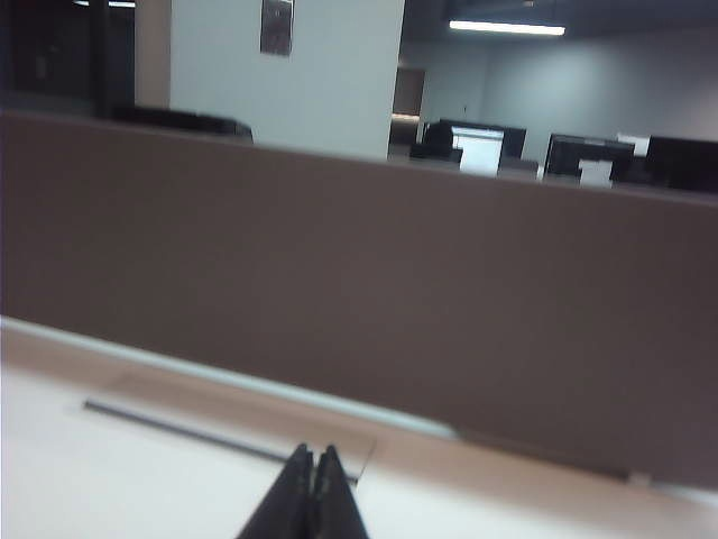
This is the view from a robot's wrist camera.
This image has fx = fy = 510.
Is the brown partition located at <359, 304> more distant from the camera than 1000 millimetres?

no

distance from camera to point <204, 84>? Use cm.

Around 189.2 centimetres.

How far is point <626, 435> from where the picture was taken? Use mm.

Its depth is about 609 millimetres.

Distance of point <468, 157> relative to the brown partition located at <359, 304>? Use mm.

Somewhere around 2656 millimetres.

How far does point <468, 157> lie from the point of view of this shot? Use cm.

The camera is 313.6 centimetres from point <468, 157>.

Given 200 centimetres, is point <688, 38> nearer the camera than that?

no

